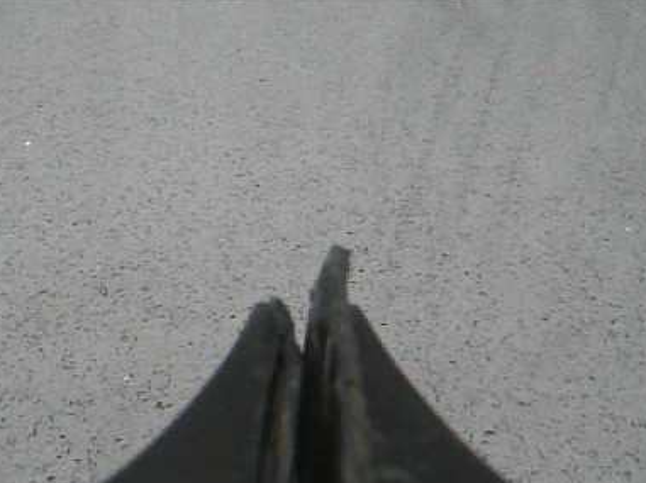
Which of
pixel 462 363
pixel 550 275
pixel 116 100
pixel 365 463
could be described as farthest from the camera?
pixel 116 100

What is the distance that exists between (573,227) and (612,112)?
6.64 inches

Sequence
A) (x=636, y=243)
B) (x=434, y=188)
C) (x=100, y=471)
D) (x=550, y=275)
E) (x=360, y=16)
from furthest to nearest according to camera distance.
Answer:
(x=360, y=16) > (x=434, y=188) > (x=636, y=243) > (x=550, y=275) > (x=100, y=471)

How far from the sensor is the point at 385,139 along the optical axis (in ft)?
1.824

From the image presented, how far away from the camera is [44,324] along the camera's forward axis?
0.391m

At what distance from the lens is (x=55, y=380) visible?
363 millimetres

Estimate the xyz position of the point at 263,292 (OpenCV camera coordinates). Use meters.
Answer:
(-0.030, 0.025, 0.418)

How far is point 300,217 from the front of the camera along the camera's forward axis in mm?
475

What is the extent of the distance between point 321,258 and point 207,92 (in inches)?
8.41

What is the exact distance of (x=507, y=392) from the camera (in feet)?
1.220

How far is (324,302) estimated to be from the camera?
0.380 ft

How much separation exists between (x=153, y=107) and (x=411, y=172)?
0.619 ft

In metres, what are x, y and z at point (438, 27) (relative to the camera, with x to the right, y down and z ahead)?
(0.104, -0.192, 0.738)

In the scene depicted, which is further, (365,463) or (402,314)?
(402,314)

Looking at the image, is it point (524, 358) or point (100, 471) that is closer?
point (100, 471)

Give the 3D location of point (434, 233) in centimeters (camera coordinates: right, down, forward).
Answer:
(6.3, -0.5, 47.0)

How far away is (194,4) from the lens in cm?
75.3

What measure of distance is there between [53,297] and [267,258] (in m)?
0.108

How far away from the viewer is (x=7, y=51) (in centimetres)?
63.9

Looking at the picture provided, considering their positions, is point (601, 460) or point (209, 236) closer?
point (601, 460)

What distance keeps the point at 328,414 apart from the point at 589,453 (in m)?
0.283

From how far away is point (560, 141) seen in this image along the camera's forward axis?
22.35 inches

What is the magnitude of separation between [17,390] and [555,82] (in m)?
0.467
